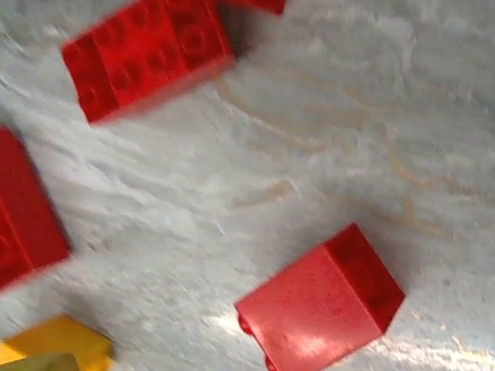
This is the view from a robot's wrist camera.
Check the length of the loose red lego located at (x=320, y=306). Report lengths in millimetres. 48 mm
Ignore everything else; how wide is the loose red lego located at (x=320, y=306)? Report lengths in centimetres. 3.1 cm
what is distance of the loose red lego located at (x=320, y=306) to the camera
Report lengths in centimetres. 15.3 cm
